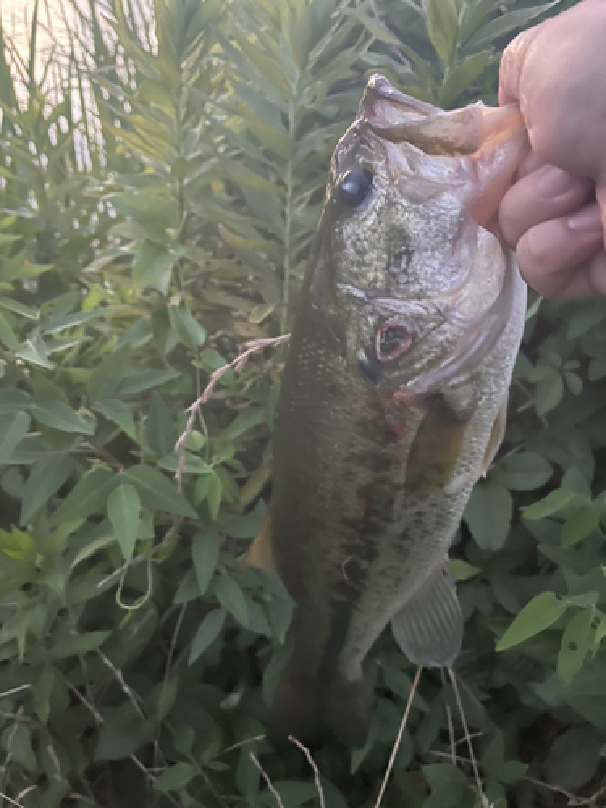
the depth at the thin branch near (x=209, y=393) in cm? Answer: Approx. 35.2 centimeters
Range to the spot at (x=269, y=113) in cm? Answer: Approx. 37.3 centimeters
Camera distance of the spot at (x=469, y=168) in cm? Answer: Approx. 28.3 centimeters
Report the depth value at the spot at (x=364, y=506). (in cm) Answer: Approx. 36.1 centimeters
At what distance from the camera does the spot at (x=231, y=598) appear in cm? Answer: Approx. 35.6 centimeters
